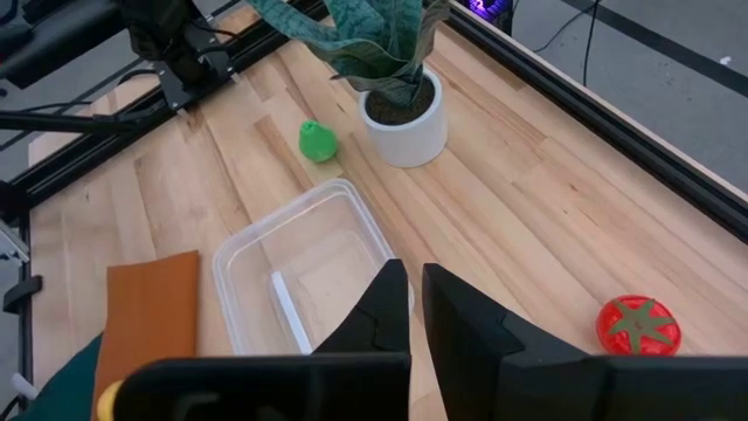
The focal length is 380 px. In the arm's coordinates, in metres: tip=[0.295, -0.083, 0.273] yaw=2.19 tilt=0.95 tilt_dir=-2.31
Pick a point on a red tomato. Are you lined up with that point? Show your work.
Red tomato: pixel (637, 325)
Where the gripper would land if lowered straight down: (473, 393)
Gap right in the image ≈ 0.130 m
Gap up in the image ≈ 0.038 m
Image right, in the arm's axes = (cos(yaw), sin(yaw)) = (cos(2.19), sin(2.19)) = (-0.580, 0.814)
Image up, in the arm's axes = (-sin(yaw), cos(yaw)) = (-0.814, -0.580)
Move = gap right * image right + gap up * image up = 0.130 * (-0.580, 0.814) + 0.038 * (-0.814, -0.580) = (-0.106, 0.084) m
Target = tip + move = (0.295, -0.083) + (-0.106, 0.084) = (0.189, 0.001) m
Length of the move = sqrt((-0.106)^2 + 0.084^2) = 0.135 m
Lined up (within 0.02 m)? 0.135 >= 0.02, so no
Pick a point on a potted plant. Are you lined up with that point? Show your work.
Potted plant: pixel (375, 47)
Where the gripper would land if lowered straight down: (473, 393)
Gap right in the image ≈ -0.032 m
Gap up in the image ≈ 0.233 m
Image right, in the arm's axes = (cos(yaw), sin(yaw)) = (cos(2.19), sin(2.19)) = (-0.580, 0.814)
Image up, in the arm's axes = (-sin(yaw), cos(yaw)) = (-0.814, -0.580)
Move = gap right * image right + gap up * image up = -0.032 * (-0.580, 0.814) + 0.233 * (-0.814, -0.580) = (-0.171, -0.161) m
Target = tip + move = (0.295, -0.083) + (-0.171, -0.161) = (0.124, -0.244) m
Length of the move = sqrt((-0.171)^2 + (-0.161)^2) = 0.235 m
Lined up (within 0.02 m)? 0.235 >= 0.02, so no
